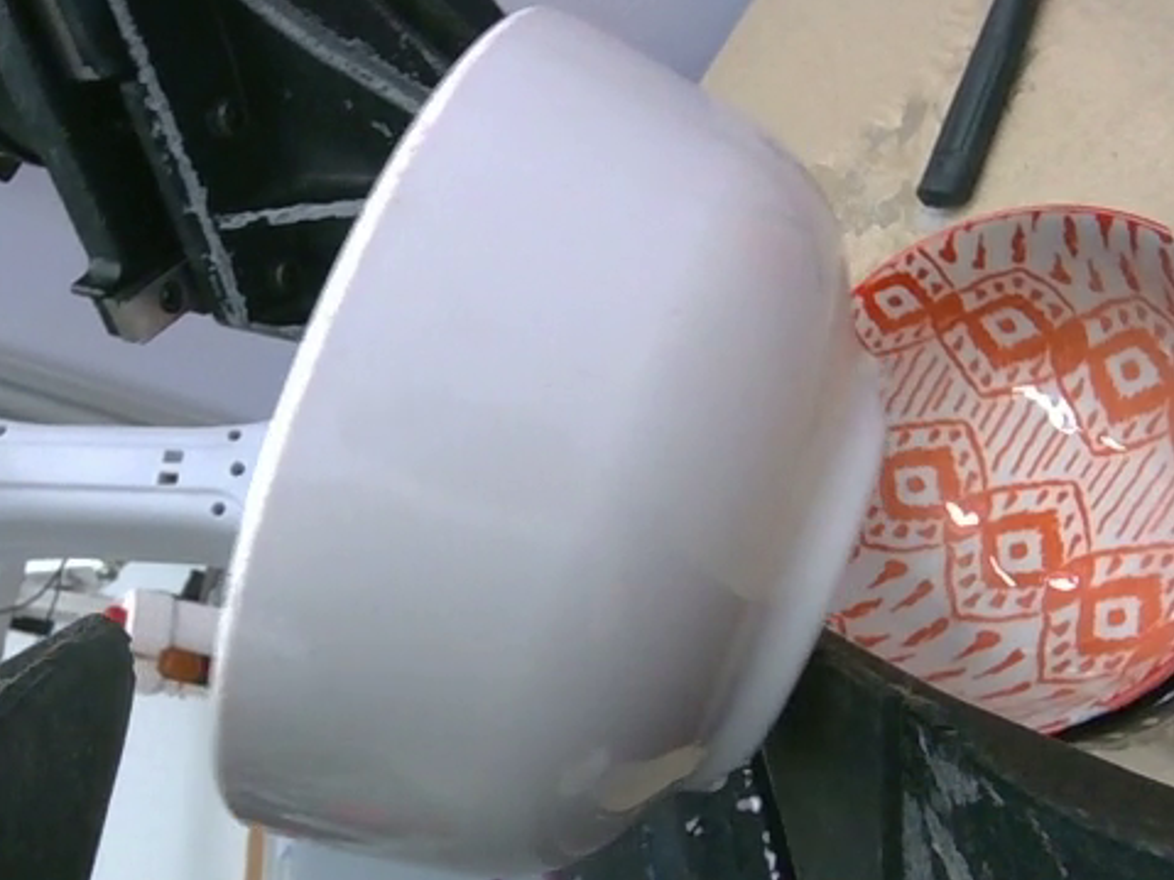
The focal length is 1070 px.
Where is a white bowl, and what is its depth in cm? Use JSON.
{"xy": [567, 466], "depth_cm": 9.3}
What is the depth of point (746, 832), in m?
0.38
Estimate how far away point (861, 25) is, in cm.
44.9
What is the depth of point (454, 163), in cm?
9.6
